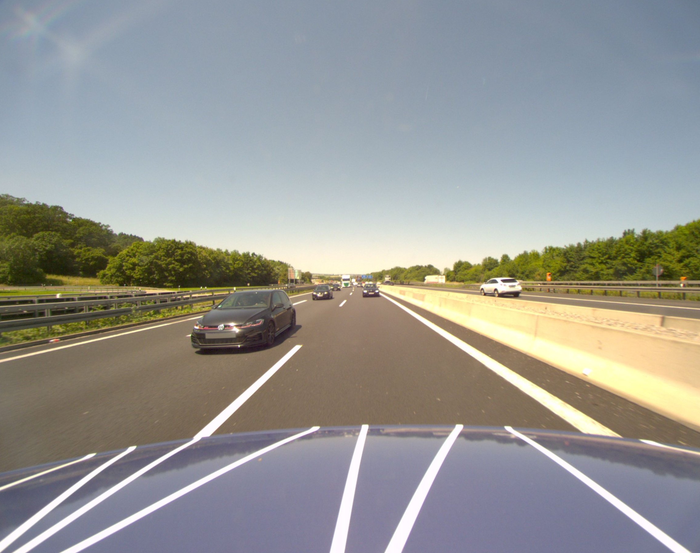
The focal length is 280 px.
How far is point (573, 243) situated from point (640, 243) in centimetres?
1546

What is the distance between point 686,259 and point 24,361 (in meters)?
75.8

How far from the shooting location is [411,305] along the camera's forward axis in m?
18.2

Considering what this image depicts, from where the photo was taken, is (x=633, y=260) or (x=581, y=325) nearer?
(x=581, y=325)

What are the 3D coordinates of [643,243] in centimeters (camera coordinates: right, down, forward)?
(5730, -636, 5113)

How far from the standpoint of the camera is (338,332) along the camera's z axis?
932cm

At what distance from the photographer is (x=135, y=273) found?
77378 millimetres

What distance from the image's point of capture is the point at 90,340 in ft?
32.6

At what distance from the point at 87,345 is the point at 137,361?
385 cm

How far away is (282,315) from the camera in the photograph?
26.6ft

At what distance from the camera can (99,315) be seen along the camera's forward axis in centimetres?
1151

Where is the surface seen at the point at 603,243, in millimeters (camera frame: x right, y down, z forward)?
(56793, -7328, 59261)

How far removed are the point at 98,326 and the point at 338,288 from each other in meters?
44.3

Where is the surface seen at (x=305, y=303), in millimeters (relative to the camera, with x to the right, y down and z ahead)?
(-3645, 2310, 23548)

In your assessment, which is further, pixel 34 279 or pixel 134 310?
pixel 34 279

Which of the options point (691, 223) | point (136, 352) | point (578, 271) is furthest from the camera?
point (578, 271)

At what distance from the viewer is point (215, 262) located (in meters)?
82.0

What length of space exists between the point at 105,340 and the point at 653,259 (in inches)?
2960

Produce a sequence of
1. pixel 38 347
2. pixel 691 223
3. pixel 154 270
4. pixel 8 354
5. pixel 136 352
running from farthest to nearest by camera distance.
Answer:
pixel 154 270 → pixel 691 223 → pixel 38 347 → pixel 8 354 → pixel 136 352

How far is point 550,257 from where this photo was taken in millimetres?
75438

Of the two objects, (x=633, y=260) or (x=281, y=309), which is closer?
(x=281, y=309)

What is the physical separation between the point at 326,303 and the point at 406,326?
12972mm

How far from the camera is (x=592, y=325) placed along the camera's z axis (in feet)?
20.2
